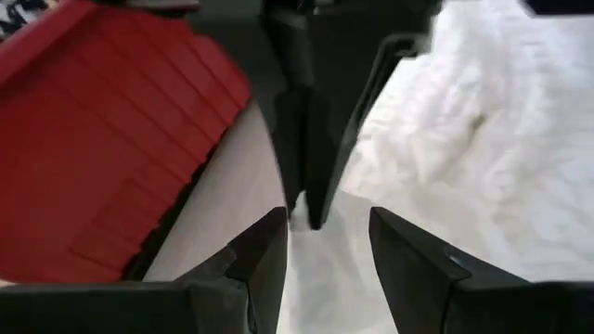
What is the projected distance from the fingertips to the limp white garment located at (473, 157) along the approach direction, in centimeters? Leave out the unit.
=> 12.7
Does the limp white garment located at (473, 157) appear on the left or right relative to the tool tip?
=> right
